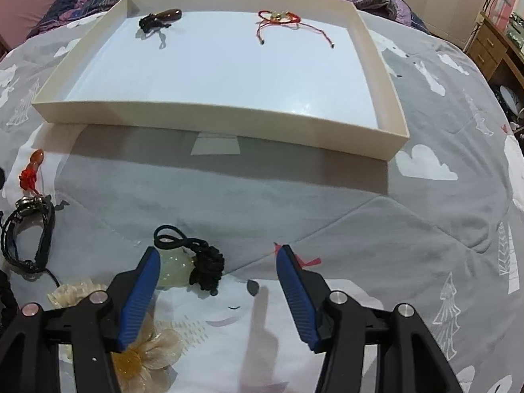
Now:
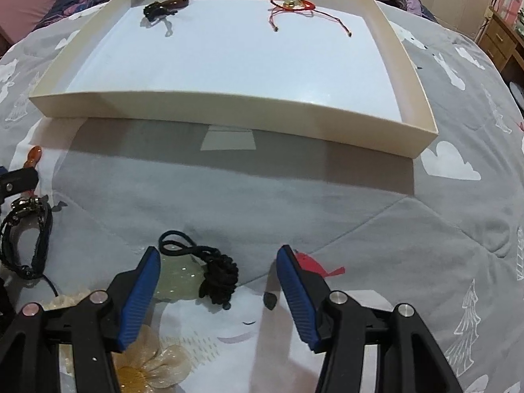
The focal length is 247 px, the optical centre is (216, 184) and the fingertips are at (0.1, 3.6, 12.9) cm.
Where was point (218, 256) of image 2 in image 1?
[206, 247]
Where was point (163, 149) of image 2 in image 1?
[158, 153]
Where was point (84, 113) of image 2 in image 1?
[84, 120]
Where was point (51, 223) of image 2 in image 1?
[54, 221]
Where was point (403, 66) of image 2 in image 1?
[381, 75]
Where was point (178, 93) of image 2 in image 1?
[172, 104]
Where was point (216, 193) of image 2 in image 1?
[205, 193]
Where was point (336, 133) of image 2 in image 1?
[314, 139]
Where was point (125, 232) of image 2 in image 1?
[123, 228]
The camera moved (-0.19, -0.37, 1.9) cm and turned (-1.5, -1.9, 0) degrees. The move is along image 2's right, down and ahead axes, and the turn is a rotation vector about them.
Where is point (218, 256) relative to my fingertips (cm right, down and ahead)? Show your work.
Match in image 1: (206, 247)
Lens distortion: small
With the camera's turn undone = (206, 247) rotated by (1.5, 1.9, 0) degrees = (214, 240)
Shift in y = 240 − 256 = -16 px
Pixels from centre = 240 − 184 = 56 px
Depth = (focal length × move down − pixels from centre × move ahead) ÷ shift = (247 × (-0.37) − 56 × 1.9) ÷ (-16) = (-91.39 − 106.4) ÷ (-16) = -197.79 ÷ (-16) = 12.4 cm
Right of the camera = (x − centre x) × depth ÷ focal length = (218 − 216) × 12.4 ÷ 247 = 0.1 cm
Down from the camera = (y − centre y) × depth ÷ focal length = (256 − 184) × 12.4 ÷ 247 = 3.6 cm
Offset = (right, down, depth) − fingertips = (0.1, 3.6, 12.4) − (0.1, 3.6, 12.9) = (0.0, 0.0, -0.5) cm
If I closed now, would that point be between the fingertips? yes
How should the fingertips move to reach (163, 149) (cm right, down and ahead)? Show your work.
Match in image 1: (158, 153)
Lens distortion: small
With the camera's turn undone = (158, 153) rotated by (1.5, 1.9, 0) degrees = (166, 147)
Shift in x = 166 − 163 = 3 px, too small to triangulate
Depth by eye ≈ 16.3 cm
Right of the camera = (x − centre x) × depth ÷ focal length = (163 − 216) × 16.3 ÷ 247 = -3.5 cm
Down from the camera = (y − centre y) × depth ÷ focal length = (149 − 184) × 16.3 ÷ 247 = -2.3 cm
Offset = (right, down, depth) − fingertips = (-3.5, -2.3, 16.3) − (0.1, 3.6, 12.9) = (-3.6, -5.9, 3.4) cm
If I closed now, would that point be between the fingertips? no
